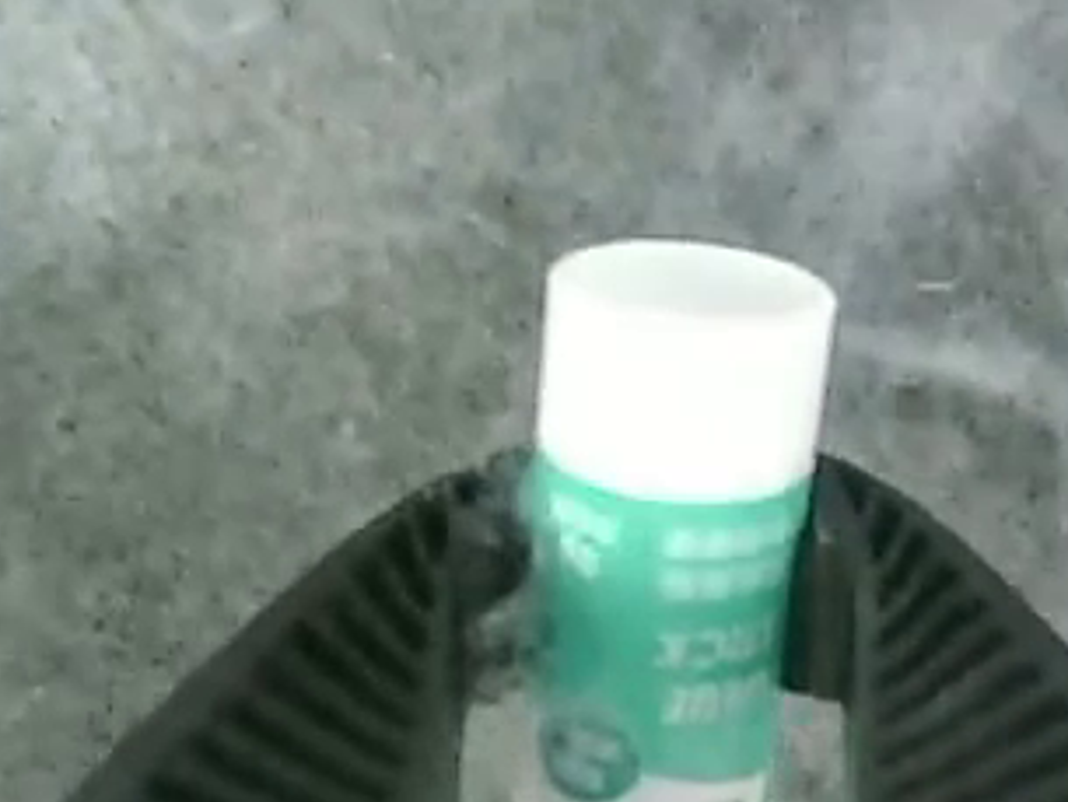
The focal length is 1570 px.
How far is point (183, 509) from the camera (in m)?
0.181
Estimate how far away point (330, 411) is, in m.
0.179
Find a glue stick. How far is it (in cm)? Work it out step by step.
Position in the image: (670, 597)
Endpoints: (528, 657), (782, 689)
Size in pixels = sqrt((782 - 528)**2 + (689 - 657)**2) = 256 px
True size ~ 2.0 cm
Depth = focal length * true size / size in pixels = 1570 * 2.0 / 256 = 12.3 cm
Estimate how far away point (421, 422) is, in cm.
18.0
